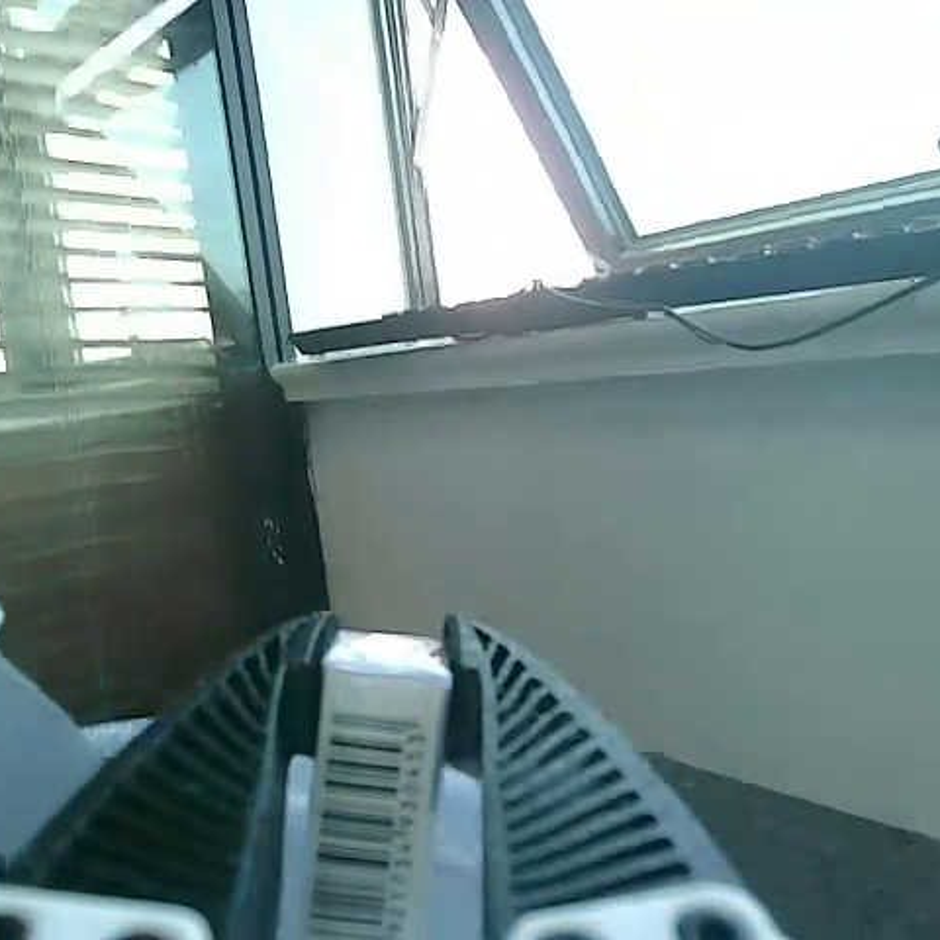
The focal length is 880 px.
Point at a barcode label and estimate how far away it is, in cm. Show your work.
Position in the image: (371, 768)
Edge pixels: (318, 825), (414, 831)
Apparent span = sqrt((414 - 318)**2 + (831 - 825)**2) = 96 px
Real span ~ 1.3 cm
Depth = focal length * real span / apparent span = 880 * 1.3 / 96 = 11.9 cm
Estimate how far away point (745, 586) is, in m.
0.492
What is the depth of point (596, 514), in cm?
55.7
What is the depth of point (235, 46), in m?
0.732
